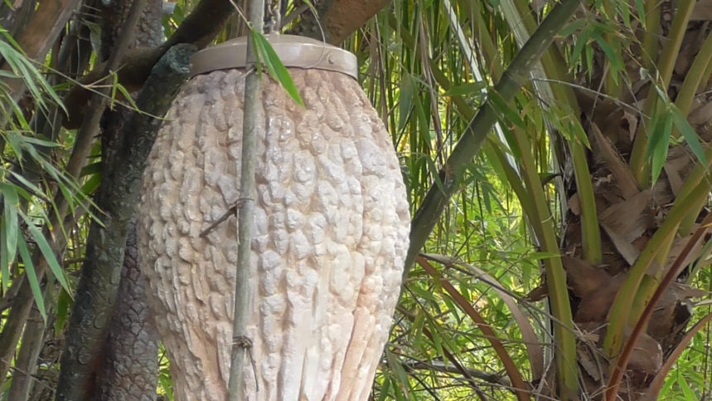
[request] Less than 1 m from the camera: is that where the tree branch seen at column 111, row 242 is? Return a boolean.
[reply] false
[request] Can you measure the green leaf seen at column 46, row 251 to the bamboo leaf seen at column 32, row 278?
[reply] The green leaf seen at column 46, row 251 and the bamboo leaf seen at column 32, row 278 are 0.04 m apart.
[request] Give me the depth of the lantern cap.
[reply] Measured from the camera, the lantern cap is 1.78 m away.
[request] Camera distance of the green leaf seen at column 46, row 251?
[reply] Looking through the camera, the green leaf seen at column 46, row 251 is about 2.13 m away.
